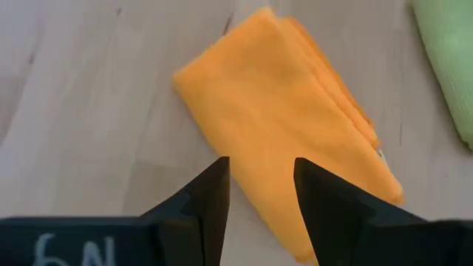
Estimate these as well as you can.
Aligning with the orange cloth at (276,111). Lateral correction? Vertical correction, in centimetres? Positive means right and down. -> (+1.7, -1.1)
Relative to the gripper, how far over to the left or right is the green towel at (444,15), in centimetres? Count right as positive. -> +17.1
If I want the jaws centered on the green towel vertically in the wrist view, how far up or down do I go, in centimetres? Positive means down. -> -7.9
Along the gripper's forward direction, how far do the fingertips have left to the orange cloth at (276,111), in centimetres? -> 6.7
